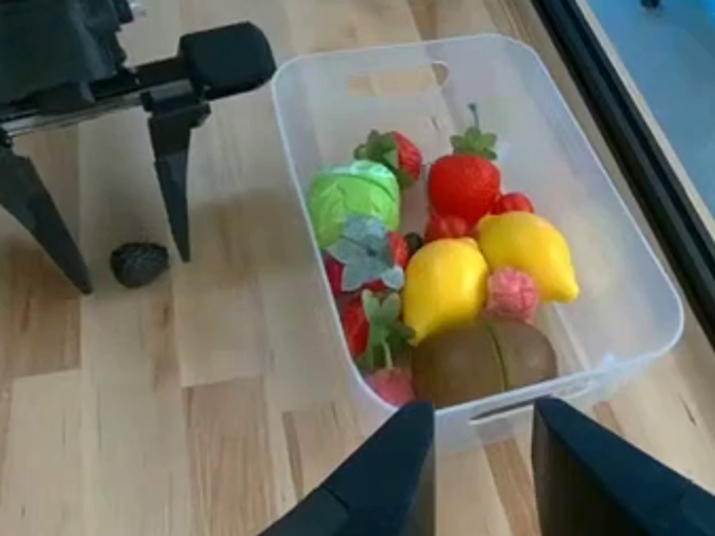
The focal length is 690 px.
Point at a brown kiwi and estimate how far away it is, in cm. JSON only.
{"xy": [484, 359], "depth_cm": 29.4}
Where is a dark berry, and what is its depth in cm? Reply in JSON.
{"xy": [138, 262], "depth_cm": 33.5}
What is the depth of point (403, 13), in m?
0.482
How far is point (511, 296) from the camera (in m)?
0.314
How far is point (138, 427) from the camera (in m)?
0.308
